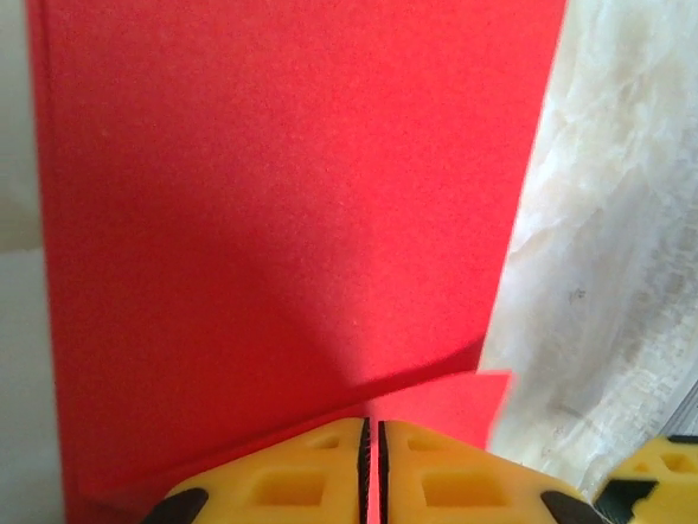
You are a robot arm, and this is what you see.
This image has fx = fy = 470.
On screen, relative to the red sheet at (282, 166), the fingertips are lower.
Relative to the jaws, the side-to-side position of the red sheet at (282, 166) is 14 millimetres left.
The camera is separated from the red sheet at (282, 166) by 69 millimetres.
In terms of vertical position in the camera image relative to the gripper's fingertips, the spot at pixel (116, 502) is further down.
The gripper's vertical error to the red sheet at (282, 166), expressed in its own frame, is 56 millimetres up.
